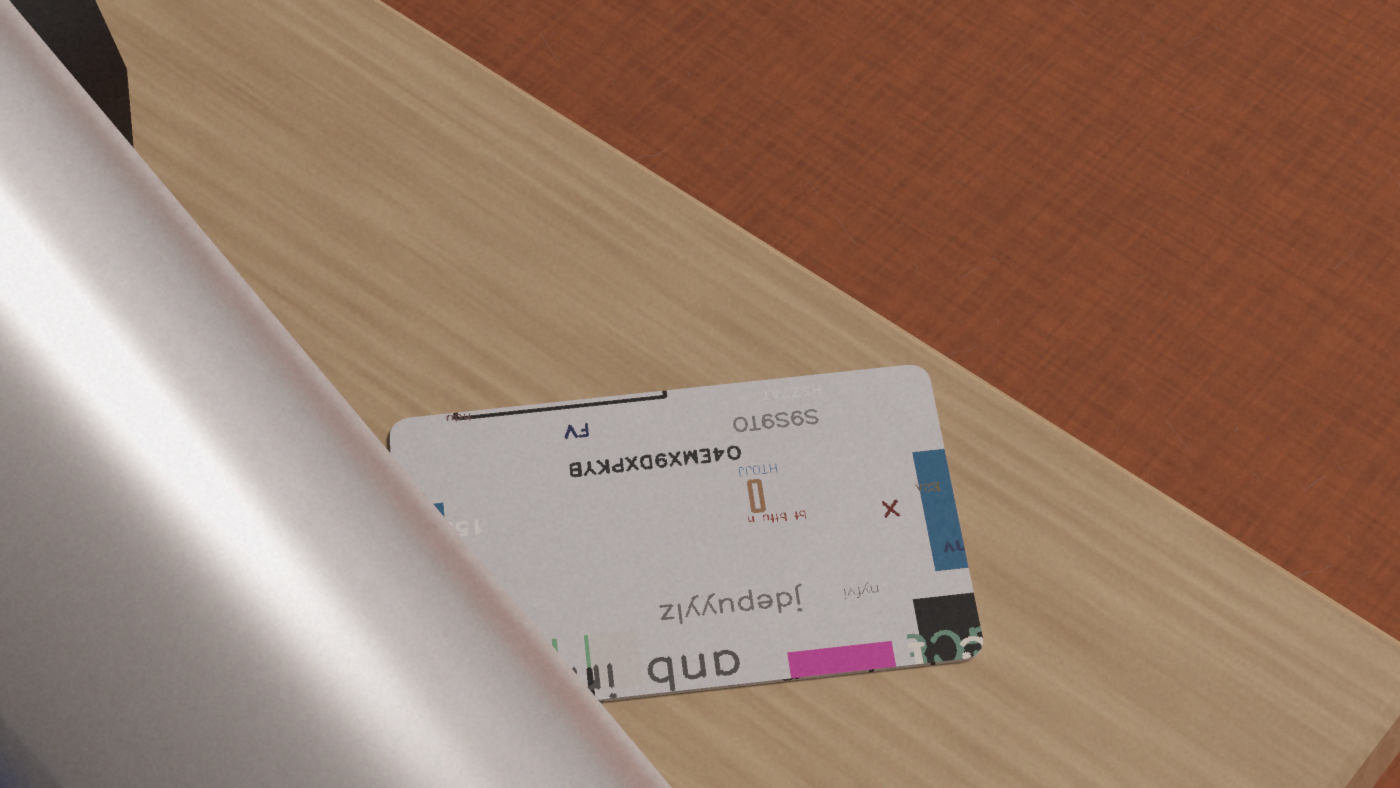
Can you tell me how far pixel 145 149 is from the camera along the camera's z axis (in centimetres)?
45.0

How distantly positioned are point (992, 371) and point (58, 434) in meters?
1.326

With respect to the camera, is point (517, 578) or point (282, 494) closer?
point (282, 494)

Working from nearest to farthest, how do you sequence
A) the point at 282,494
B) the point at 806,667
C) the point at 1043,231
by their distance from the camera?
the point at 282,494 → the point at 806,667 → the point at 1043,231

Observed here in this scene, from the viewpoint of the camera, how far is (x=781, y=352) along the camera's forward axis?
1.388ft

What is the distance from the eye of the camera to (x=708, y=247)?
1.429ft

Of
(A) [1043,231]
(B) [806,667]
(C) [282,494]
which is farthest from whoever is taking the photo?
(A) [1043,231]

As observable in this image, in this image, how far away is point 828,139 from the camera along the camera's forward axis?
1.577 m

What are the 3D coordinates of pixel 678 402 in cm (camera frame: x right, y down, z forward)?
(-0.3, 0.1, 41.7)

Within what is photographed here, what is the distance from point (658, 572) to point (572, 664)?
0.020m

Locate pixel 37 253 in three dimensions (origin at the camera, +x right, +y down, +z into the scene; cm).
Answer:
(-4.3, -0.9, 16.9)

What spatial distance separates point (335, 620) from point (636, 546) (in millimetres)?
232

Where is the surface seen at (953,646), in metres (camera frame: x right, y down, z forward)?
(0.038, 0.037, 0.390)

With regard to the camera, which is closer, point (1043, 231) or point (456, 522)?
point (456, 522)

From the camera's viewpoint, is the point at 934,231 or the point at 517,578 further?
the point at 934,231

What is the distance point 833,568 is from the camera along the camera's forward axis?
398 millimetres

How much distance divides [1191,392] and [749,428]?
1.084 m

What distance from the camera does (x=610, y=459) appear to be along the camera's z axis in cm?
41.1

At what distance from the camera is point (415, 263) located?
435mm

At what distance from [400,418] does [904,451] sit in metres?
0.080

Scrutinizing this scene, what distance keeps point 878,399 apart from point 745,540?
34mm

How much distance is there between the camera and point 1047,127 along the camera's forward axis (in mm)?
1578

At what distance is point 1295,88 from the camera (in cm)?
159.2
